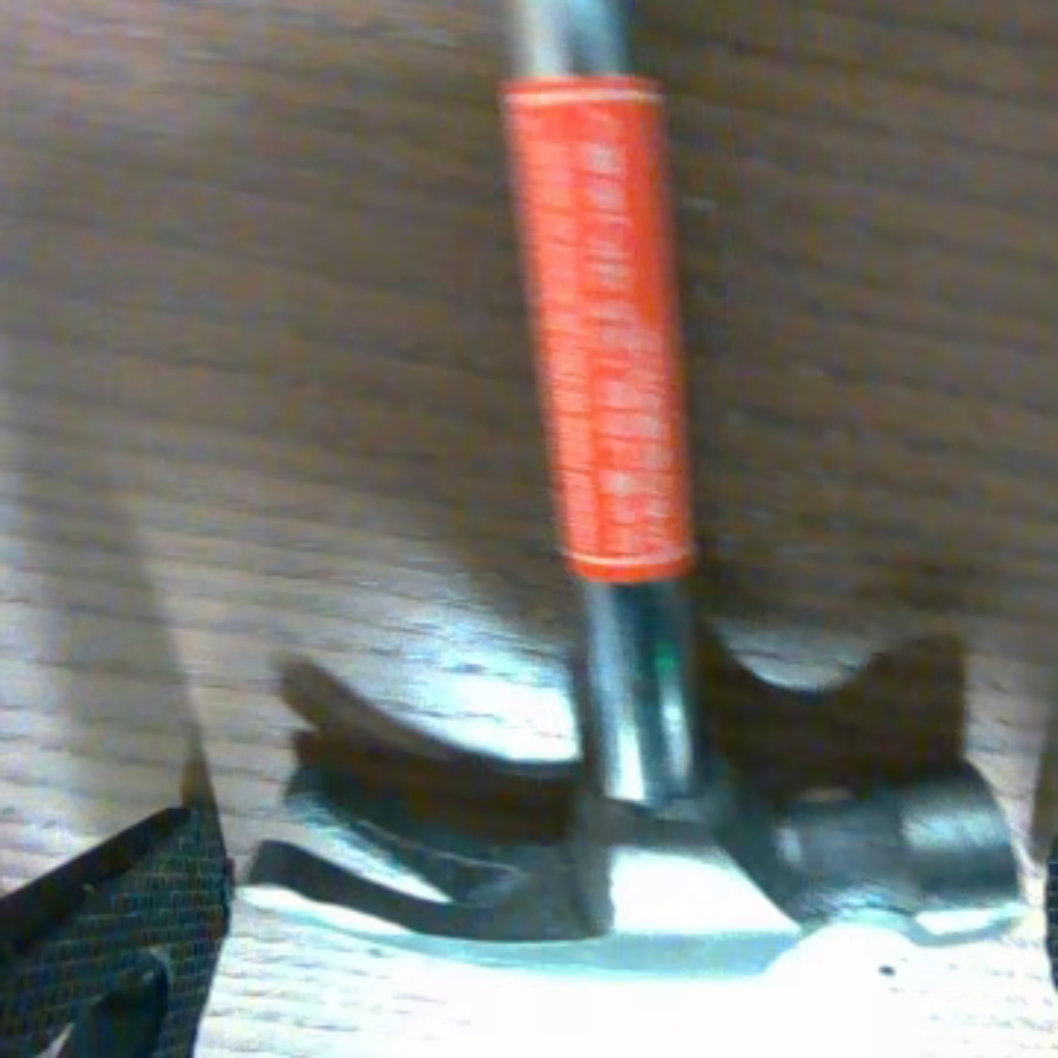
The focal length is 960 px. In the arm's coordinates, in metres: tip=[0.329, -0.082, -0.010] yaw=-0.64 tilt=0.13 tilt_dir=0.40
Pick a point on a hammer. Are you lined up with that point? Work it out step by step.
Hammer: pixel (697, 871)
Going straight down, the gripper lands at: (632, 868)
Error right in the image ≈ 0.006 m
Error up in the image ≈ 0.009 m
Image right, in the arm's axes = (cos(yaw), sin(yaw)) = (cos(-0.64), sin(-0.64)) = (0.802, -0.597)
Image up, in the arm's axes = (-sin(yaw), cos(yaw)) = (0.597, 0.802)
Move = error right × image right + error up × image up = 0.006 × (0.802, -0.597) + 0.009 × (0.597, 0.802) = (0.010, 0.004) m
New position = tip + move = (0.329, -0.082) + (0.010, 0.004) = (0.339, -0.078) m
Distance to move = √(0.010² + 0.004²) = 0.011 m
Lined up (within 0.02 m)? 0.011 < 0.02, so yes
